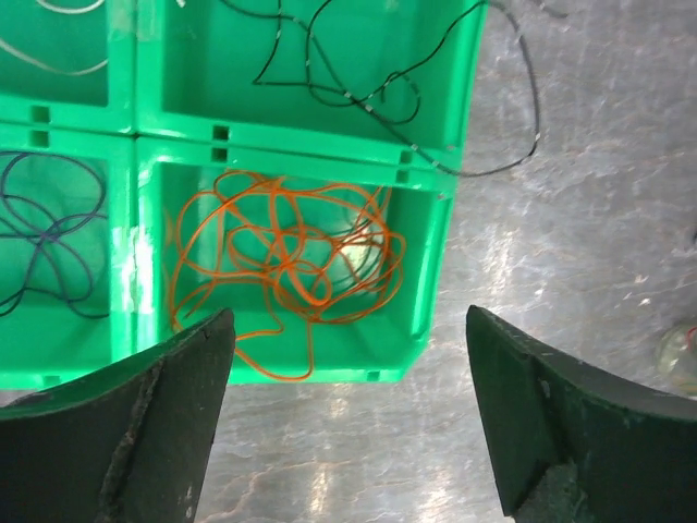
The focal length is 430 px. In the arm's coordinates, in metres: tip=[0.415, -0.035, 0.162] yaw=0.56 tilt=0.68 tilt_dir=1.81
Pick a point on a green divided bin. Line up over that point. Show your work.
Green divided bin: at (88, 40)
Going straight down, the gripper lands at: (297, 244)
Gap right in the picture ≈ -0.110 m
Gap up in the picture ≈ 0.118 m
Picture right, in the arm's axes = (cos(yaw), sin(yaw)) = (cos(0.56), sin(0.56)) = (0.847, 0.531)
Picture up, in the arm's axes = (-sin(yaw), cos(yaw)) = (-0.531, 0.847)
Move = gap right × picture right + gap up × picture up = -0.110 × (0.847, 0.531) + 0.118 × (-0.531, 0.847) = (-0.156, 0.042) m
New position = tip + move = (0.415, -0.035) + (-0.156, 0.042) = (0.259, 0.007) m
Distance to move = √((-0.156)² + 0.042²) = 0.162 m
Lined up already (within 0.02 m)? 0.162 ≥ 0.02, so no
